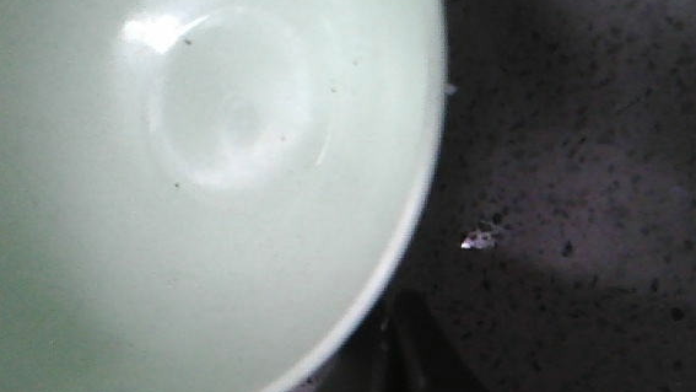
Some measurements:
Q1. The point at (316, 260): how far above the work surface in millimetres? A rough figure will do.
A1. 22

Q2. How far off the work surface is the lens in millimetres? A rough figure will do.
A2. 147

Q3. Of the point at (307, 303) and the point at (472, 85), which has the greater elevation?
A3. point at (307, 303)

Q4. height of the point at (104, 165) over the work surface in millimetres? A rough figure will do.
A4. 17

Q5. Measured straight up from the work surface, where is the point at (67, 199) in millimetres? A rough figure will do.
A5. 23

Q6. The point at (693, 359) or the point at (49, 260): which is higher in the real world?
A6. point at (49, 260)

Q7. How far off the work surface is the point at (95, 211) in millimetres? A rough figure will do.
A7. 21

